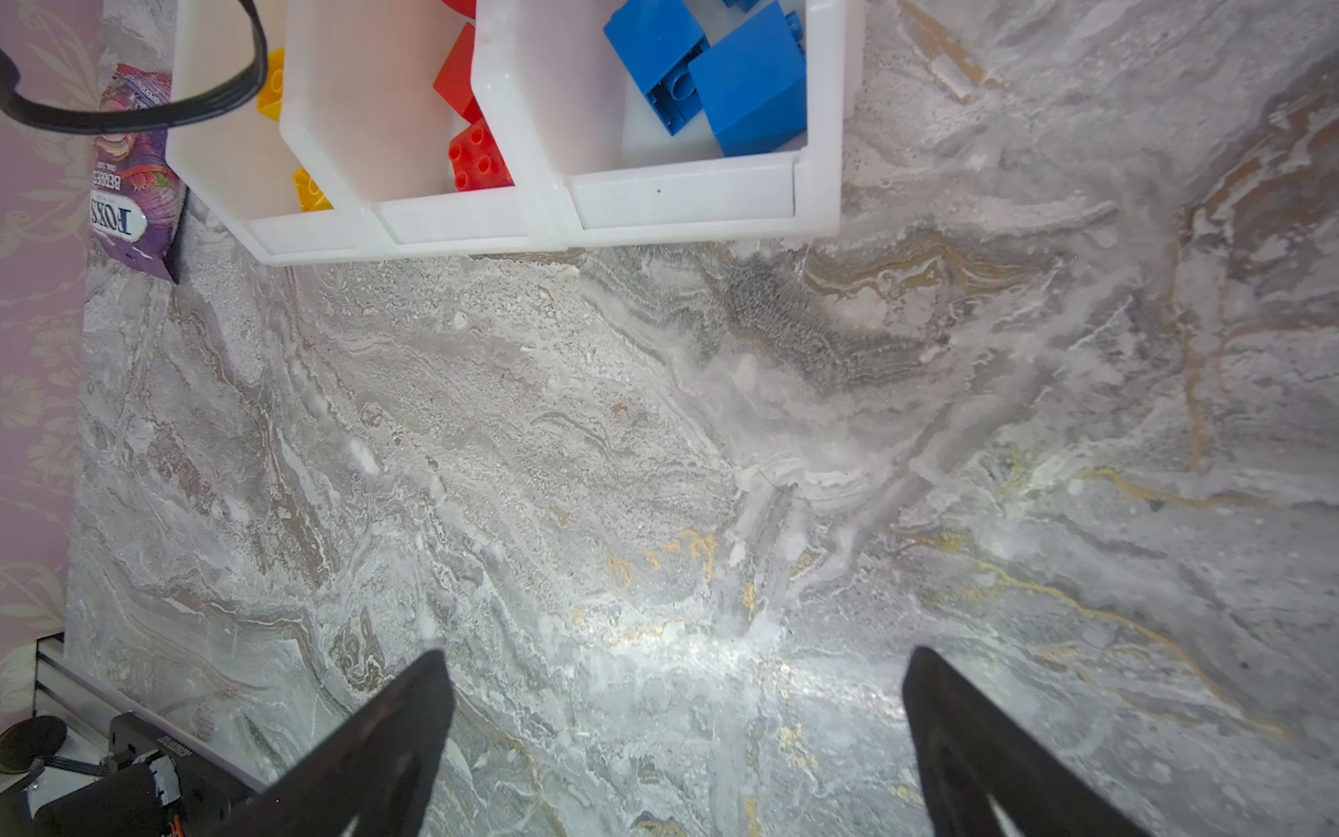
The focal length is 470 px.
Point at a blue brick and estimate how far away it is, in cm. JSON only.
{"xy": [653, 30], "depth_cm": 19.3}
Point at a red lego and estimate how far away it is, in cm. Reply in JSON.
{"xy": [453, 88], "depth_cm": 26.1}
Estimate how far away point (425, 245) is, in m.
0.245
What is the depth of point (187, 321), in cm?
40.7
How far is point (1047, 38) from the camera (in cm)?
16.9
